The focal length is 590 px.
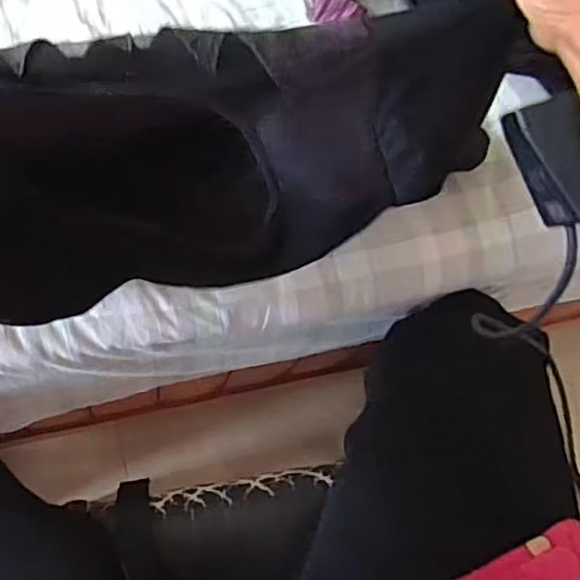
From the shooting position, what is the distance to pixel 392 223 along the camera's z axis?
60.9cm

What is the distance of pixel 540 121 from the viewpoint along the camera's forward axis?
0.355m

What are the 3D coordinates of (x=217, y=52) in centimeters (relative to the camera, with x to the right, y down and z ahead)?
(-4.3, -13.1, 31.7)

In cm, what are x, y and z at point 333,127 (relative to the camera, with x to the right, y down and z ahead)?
(1.9, -9.6, 35.7)

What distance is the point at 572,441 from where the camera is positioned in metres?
0.698

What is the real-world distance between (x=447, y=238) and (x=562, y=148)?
0.890ft

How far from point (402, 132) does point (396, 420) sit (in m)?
0.346

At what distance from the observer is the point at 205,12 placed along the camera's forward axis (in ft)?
2.176

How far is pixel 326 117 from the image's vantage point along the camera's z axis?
0.353m

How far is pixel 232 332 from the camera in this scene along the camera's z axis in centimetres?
59.4

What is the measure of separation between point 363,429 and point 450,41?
1.278 ft

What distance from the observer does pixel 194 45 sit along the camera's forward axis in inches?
12.33

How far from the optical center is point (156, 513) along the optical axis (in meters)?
0.554

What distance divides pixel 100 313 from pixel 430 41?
34.1 centimetres

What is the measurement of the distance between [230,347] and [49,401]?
0.770 feet

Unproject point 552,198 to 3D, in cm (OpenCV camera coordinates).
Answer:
(13.3, -5.2, 37.1)

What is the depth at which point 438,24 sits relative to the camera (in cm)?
35.2
